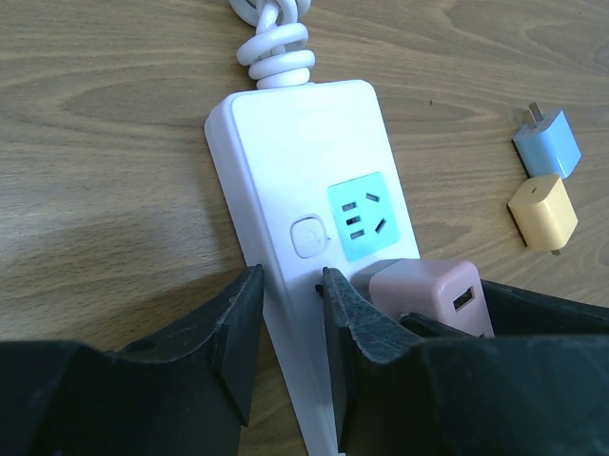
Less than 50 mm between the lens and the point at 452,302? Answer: No.
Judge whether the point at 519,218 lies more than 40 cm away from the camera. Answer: No.
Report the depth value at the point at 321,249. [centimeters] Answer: About 15 cm.
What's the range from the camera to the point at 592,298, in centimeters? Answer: It's about 34 cm away.
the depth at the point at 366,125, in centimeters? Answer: Its depth is about 17 cm.
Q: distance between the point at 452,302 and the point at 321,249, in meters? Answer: Roughly 0.05 m in a straight line.
